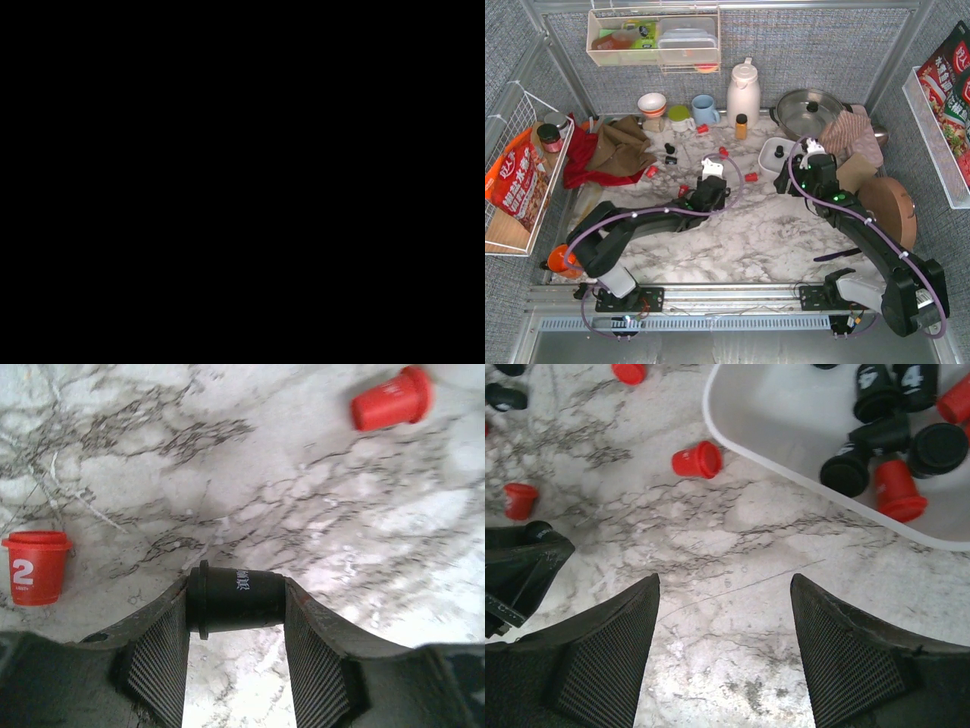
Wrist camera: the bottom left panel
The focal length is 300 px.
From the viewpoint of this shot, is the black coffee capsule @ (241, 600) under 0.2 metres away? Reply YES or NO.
YES
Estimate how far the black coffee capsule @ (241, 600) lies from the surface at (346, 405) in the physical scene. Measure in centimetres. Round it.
17 centimetres
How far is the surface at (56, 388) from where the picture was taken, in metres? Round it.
0.21 metres
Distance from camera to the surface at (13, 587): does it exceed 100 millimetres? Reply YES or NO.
YES
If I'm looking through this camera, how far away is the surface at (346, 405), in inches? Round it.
9 inches
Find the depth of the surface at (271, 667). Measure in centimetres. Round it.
20 centimetres
